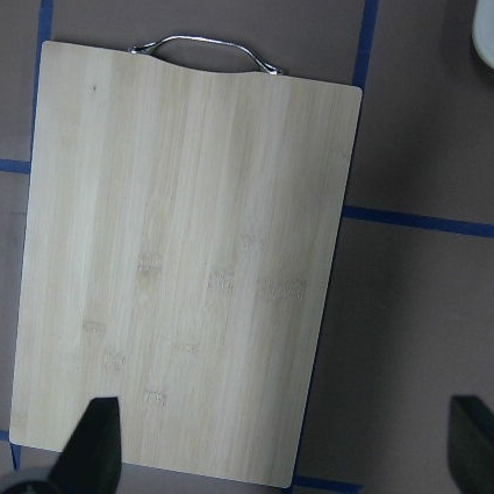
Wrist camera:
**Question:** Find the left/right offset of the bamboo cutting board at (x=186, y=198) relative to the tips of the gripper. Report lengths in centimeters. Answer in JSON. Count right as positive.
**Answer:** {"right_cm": -5}

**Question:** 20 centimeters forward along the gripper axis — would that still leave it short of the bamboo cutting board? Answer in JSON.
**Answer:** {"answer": true}

